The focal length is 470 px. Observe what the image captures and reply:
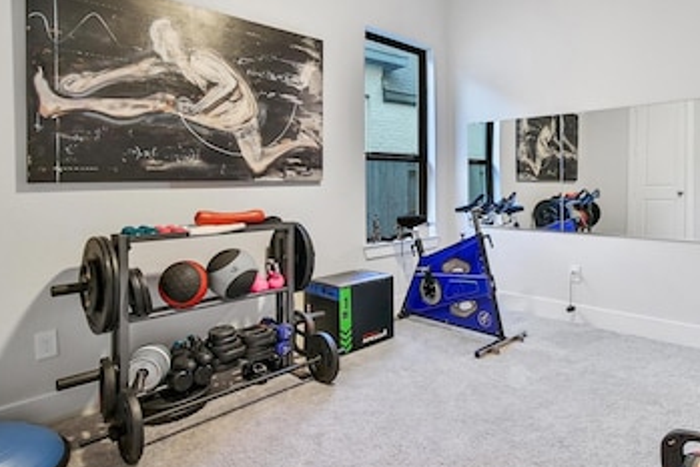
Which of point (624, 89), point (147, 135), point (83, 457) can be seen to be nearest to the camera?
point (83, 457)

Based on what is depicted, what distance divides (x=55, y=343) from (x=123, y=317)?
56 cm

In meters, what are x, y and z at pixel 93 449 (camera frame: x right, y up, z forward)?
(-1.09, -0.92, 2.35)

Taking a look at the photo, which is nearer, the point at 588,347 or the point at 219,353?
the point at 219,353

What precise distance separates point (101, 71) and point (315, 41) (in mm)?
1452

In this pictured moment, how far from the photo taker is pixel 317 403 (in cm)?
264

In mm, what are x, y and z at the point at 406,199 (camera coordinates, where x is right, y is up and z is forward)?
(584, 358, 4548)

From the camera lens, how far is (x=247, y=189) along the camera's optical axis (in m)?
3.22

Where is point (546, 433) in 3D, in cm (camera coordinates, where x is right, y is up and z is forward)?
(93, -91, 217)

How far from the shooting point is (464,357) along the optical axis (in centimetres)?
314

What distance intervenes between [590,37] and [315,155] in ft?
7.77

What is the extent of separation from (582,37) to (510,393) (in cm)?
279

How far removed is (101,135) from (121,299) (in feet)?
3.02

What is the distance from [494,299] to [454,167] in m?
1.69

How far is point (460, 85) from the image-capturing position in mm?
4408

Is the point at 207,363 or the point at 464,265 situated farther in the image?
the point at 464,265

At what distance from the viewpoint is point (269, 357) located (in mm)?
2821

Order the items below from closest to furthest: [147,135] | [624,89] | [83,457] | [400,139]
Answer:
[83,457] → [147,135] → [624,89] → [400,139]

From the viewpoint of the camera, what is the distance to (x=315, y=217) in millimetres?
3608

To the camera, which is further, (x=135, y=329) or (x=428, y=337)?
(x=428, y=337)

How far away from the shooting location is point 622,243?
11.1ft

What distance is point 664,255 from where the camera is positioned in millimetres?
3162

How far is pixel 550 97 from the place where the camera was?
3.72 metres
